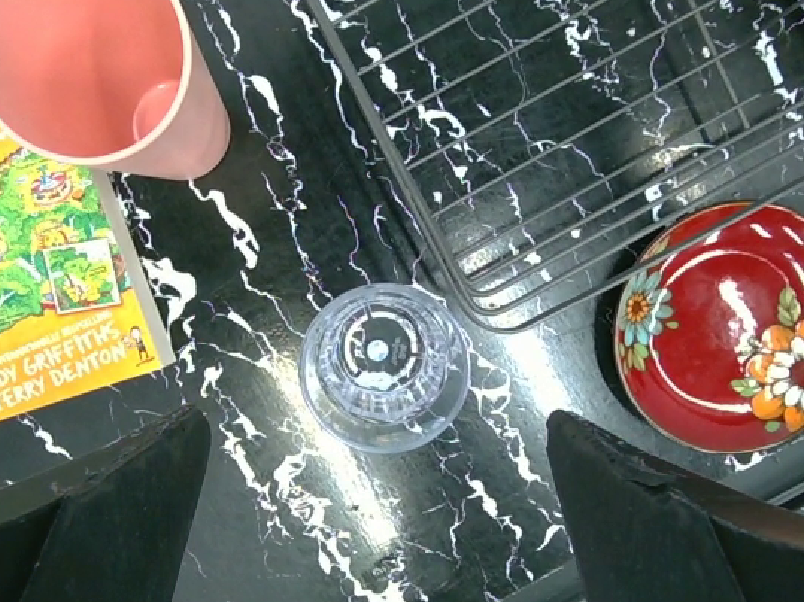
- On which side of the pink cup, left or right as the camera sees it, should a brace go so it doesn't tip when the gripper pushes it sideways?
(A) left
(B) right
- (A)
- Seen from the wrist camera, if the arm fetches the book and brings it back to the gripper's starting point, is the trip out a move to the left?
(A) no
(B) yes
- (B)
